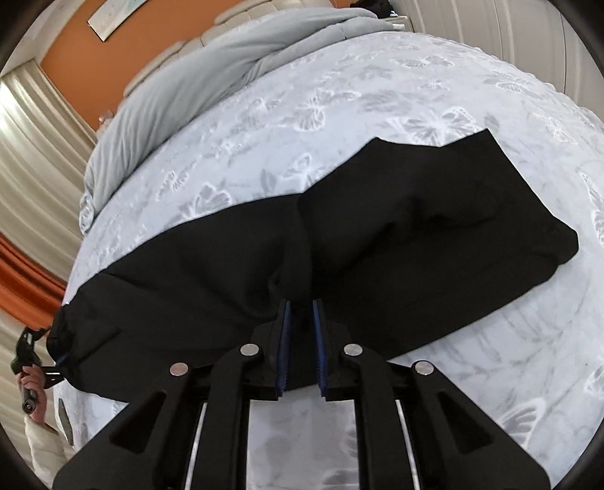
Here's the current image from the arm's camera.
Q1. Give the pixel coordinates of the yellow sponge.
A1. No yellow sponge visible

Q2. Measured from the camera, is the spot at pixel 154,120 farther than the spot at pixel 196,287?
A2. Yep

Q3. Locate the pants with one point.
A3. 415,241

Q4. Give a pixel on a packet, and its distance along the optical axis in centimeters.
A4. Can't see any packet

